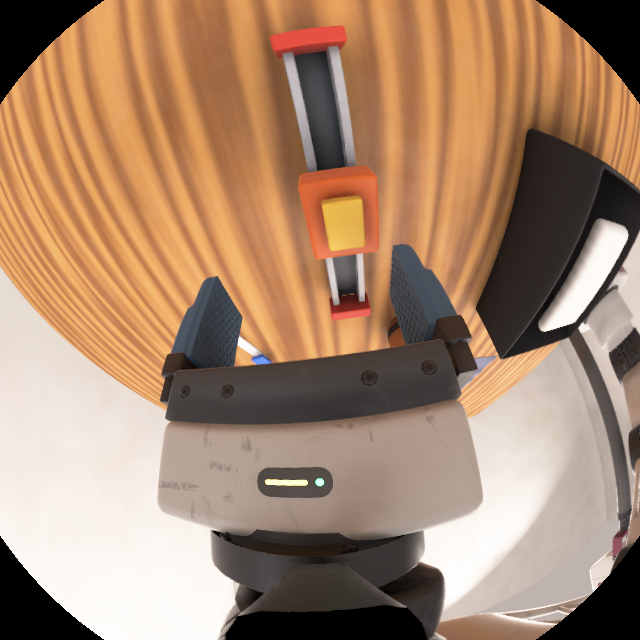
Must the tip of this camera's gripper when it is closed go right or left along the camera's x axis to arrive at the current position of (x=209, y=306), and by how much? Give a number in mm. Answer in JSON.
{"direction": "left", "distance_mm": 49}

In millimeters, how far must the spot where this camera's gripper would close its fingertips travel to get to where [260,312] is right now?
165

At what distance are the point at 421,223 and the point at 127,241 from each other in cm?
30.3

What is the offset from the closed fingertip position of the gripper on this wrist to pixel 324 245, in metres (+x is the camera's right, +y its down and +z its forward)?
(0.010, -0.026, 0.011)

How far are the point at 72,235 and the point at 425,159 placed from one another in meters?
0.385

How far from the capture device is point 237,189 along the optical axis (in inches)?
6.36

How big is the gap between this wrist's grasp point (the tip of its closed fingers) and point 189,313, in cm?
6.6

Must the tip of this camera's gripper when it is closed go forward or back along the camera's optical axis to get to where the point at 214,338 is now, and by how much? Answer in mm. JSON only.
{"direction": "back", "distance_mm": 21}

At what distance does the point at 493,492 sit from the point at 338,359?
2.276 metres

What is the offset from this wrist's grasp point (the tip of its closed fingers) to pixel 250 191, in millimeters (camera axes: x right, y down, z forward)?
(-50, -85, 35)

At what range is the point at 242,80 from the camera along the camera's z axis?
0.302 ft

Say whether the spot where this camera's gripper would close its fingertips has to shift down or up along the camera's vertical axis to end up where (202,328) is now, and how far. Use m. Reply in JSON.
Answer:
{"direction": "down", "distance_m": 0.024}

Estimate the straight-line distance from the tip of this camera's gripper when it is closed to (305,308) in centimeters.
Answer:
15.0

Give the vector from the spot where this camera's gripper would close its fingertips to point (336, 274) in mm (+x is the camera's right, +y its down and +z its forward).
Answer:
(23, -24, 95)

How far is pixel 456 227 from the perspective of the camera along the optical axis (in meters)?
0.194

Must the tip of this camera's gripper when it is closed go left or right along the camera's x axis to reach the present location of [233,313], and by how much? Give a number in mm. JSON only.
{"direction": "left", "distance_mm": 45}

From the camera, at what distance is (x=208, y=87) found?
91 millimetres

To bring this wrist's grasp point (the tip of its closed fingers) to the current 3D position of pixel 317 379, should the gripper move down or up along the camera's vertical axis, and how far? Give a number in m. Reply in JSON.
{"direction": "down", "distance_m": 0.037}

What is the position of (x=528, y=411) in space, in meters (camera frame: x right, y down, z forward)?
(1.999, 0.877, 1.468)

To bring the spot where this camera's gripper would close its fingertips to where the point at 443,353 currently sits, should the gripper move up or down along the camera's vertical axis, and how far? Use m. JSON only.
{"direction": "down", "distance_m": 0.030}
